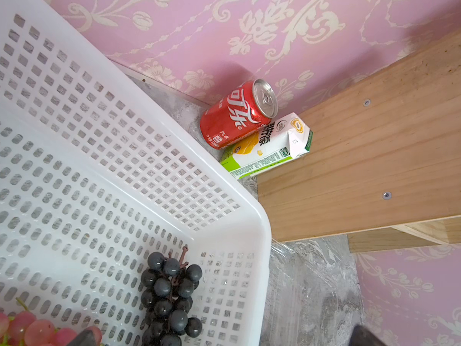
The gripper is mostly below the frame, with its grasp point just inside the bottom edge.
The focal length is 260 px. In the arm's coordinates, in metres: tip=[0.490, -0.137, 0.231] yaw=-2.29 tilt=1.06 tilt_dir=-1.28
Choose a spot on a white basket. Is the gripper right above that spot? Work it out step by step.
White basket: pixel (95, 185)
Where the gripper would land: (66, 315)
Offset right in the image ~ 0.005 m
Offset up in the image ~ 0.122 m
Image right, in the arm's axes = (cos(yaw), sin(yaw)) = (cos(-2.29), sin(-2.29)) = (-0.659, -0.752)
Image up, in the arm's axes = (-sin(yaw), cos(yaw)) = (0.752, -0.659)
Move = offset right * image right + offset up * image up = 0.005 * (-0.659, -0.752) + 0.122 * (0.752, -0.659) = (0.088, -0.084) m
Goal = tip + move = (0.490, -0.137) + (0.088, -0.084) = (0.578, -0.221) m
Distance to move = sqrt(0.088**2 + (-0.084)**2) = 0.122 m
Lined up (within 0.02 m)? 0.122 >= 0.02, so no
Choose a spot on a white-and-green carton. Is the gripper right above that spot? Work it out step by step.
White-and-green carton: pixel (281, 141)
Where the gripper would land: (66, 315)
Offset right in the image ~ 0.197 m
Offset up in the image ~ 0.203 m
Image right, in the arm's axes = (cos(yaw), sin(yaw)) = (cos(-2.29), sin(-2.29)) = (-0.659, -0.752)
Image up, in the arm's axes = (-sin(yaw), cos(yaw)) = (0.752, -0.659)
Move = offset right * image right + offset up * image up = 0.197 * (-0.659, -0.752) + 0.203 * (0.752, -0.659) = (0.023, -0.282) m
Goal = tip + move = (0.490, -0.137) + (0.023, -0.282) = (0.513, -0.419) m
Distance to move = sqrt(0.023**2 + (-0.282)**2) = 0.283 m
Lined up (within 0.02 m)? 0.283 >= 0.02, so no
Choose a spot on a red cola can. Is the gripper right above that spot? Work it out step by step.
Red cola can: pixel (233, 118)
Where the gripper would land: (66, 315)
Offset right in the image ~ 0.146 m
Offset up in the image ~ 0.234 m
Image right, in the arm's axes = (cos(yaw), sin(yaw)) = (cos(-2.29), sin(-2.29)) = (-0.659, -0.752)
Image up, in the arm's axes = (-sin(yaw), cos(yaw)) = (0.752, -0.659)
Move = offset right * image right + offset up * image up = 0.146 * (-0.659, -0.752) + 0.234 * (0.752, -0.659) = (0.080, -0.264) m
Goal = tip + move = (0.490, -0.137) + (0.080, -0.264) = (0.570, -0.401) m
Distance to move = sqrt(0.080**2 + (-0.264)**2) = 0.276 m
Lined up (within 0.02 m)? 0.276 >= 0.02, so no
